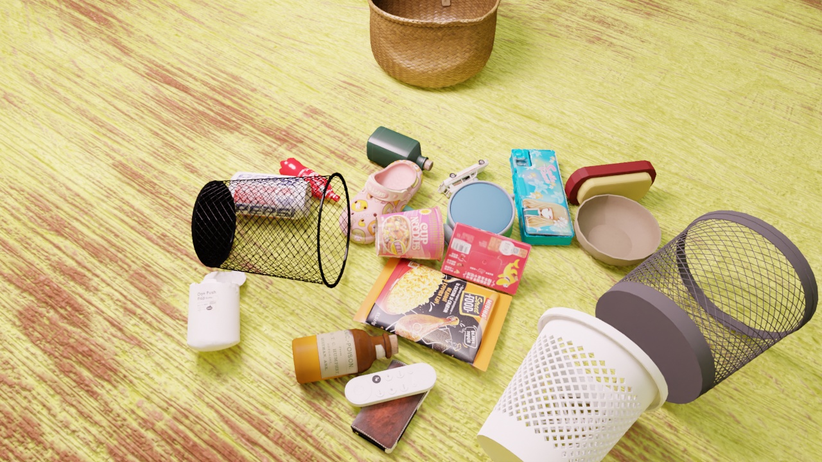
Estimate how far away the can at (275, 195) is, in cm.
106.6
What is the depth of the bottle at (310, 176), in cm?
111.8
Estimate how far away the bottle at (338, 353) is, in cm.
88.5
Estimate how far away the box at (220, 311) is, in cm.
92.9
